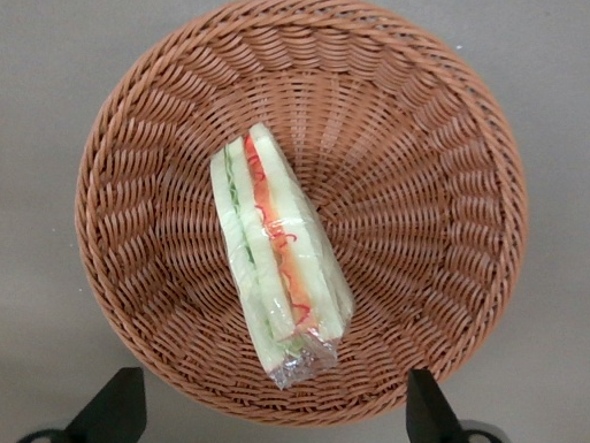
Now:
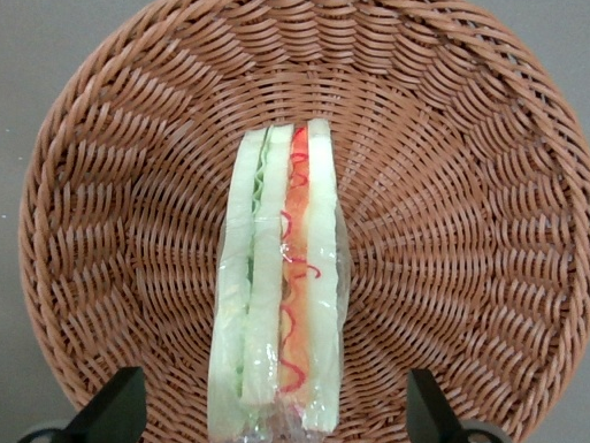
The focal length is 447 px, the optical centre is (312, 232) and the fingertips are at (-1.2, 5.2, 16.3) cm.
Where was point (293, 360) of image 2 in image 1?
[298, 301]
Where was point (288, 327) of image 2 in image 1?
[287, 282]
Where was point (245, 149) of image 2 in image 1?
[214, 170]
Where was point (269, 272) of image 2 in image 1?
[261, 250]
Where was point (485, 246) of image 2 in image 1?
[442, 199]
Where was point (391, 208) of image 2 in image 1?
[363, 176]
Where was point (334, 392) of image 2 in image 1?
[332, 311]
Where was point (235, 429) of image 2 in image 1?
[279, 359]
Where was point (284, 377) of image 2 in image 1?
[296, 315]
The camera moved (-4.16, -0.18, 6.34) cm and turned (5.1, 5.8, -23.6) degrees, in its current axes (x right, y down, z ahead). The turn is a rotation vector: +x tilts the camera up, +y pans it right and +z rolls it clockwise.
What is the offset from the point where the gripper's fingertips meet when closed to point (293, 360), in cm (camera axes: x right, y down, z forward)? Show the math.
Match in image 1: (298, 301)
Lens distortion: small
With the camera's turn undone = (298, 301) rotated by (-5.1, -5.8, 23.6) degrees = (217, 321)
Disparity in x = 217 - 293 = -76 px
Pixels from centre = 217 - 312 = -95 px
Depth = (focal length * move right - pixels from centre * move ahead) / disparity = (447 * (-4.16) - (-95) * 6.34) / (-76) = (-1859.52 - (-602.3)) / (-76) = -1257.22 / (-76) = 16.5 cm
Right of the camera = (x - centre x) * depth / focal length = (293 - 312) * 16.5 / 447 = -0.7 cm
Down from the camera = (y - centre y) * depth / focal length = (360 - 232) * 16.5 / 447 = 4.7 cm
Offset = (right, down, depth) - fingertips = (-0.7, 4.7, 16.5) - (-1.2, 5.2, 16.3) = (0.5, -0.5, 0.2) cm
Between the fingers? yes
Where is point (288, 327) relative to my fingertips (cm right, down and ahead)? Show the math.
Match in image 1: (287, 282)
Lens distortion: small
With the camera's turn undone = (287, 282) rotated by (-5.1, -5.8, 23.6) degrees = (215, 299)
Disparity in x = 215 - 288 = -73 px
Pixels from centre = 215 - 312 = -97 px
Depth = (focal length * move right - pixels from centre * move ahead) / disparity = (447 * (-4.16) - (-97) * 6.34) / (-73) = (-1859.52 - (-614.98)) / (-73) = -1244.54 / (-73) = 17.0 cm
Right of the camera = (x - centre x) * depth / focal length = (288 - 312) * 17.0 / 447 = -0.9 cm
Down from the camera = (y - centre y) * depth / focal length = (327 - 232) * 17.0 / 447 = 3.6 cm
Offset = (right, down, depth) - fingertips = (-0.9, 3.6, 17.0) - (-1.2, 5.2, 16.3) = (0.3, -1.6, 0.7) cm
Between the fingers? maybe
